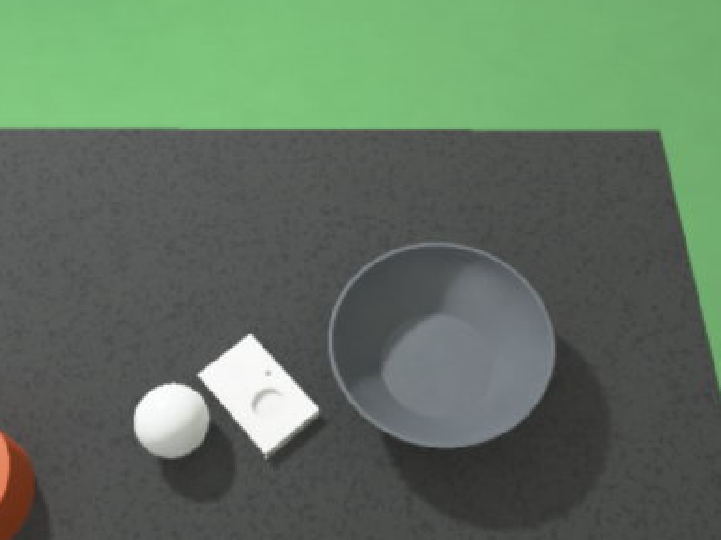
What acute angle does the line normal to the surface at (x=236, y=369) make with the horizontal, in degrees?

90 degrees

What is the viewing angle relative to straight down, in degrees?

31 degrees

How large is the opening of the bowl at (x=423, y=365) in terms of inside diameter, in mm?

170 mm

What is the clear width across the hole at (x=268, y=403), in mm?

27 mm

